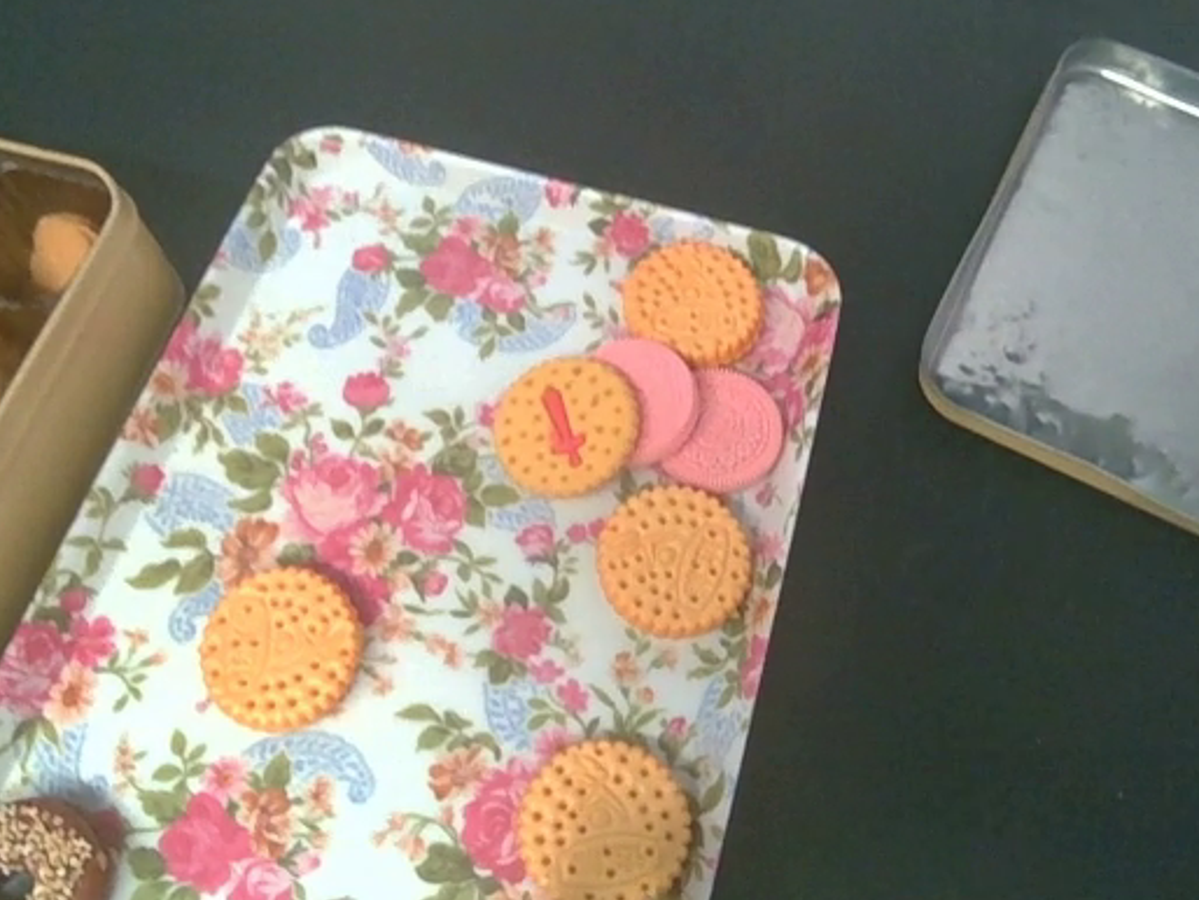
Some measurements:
> To grab the round golden cookie near (570, 416) from the side while staying clear of the round orange cookie near (283, 633), approach from its left or right side, camera's view?
A) right
B) left
A
> Which way, left or right in the camera's view, would the round orange cookie near (283, 633) move if kicked on the side turned away from the round golden cookie near (570, 416)?
A) right
B) left
A
